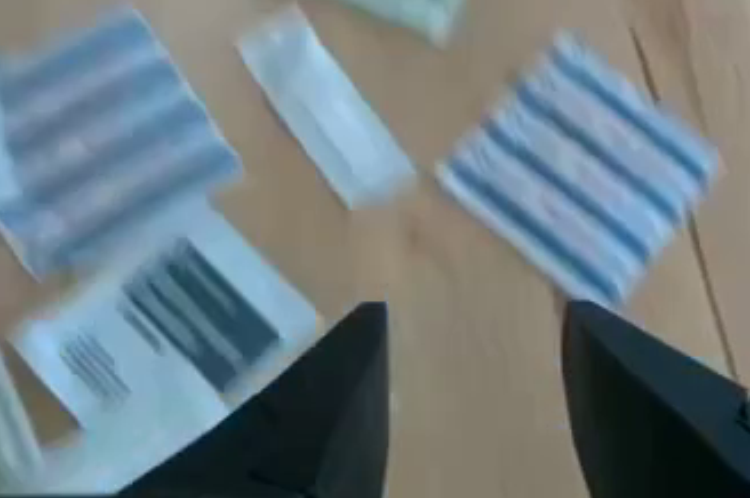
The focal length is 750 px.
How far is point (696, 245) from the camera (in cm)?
20.8
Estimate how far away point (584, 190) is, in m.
0.21
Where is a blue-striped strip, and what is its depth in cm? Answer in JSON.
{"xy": [483, 188], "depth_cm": 20.5}
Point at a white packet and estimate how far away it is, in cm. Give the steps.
Location: (321, 106)
Endpoints: (262, 25), (388, 197)
Size in pixels = √((388 - 262)² + (197 - 25)²) = 213 px
Real size ≈ 6.3 cm
Depth = focal length · real size / size in pixels = 750 · 6.3 / 213 = 22.2 cm
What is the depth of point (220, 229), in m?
0.19
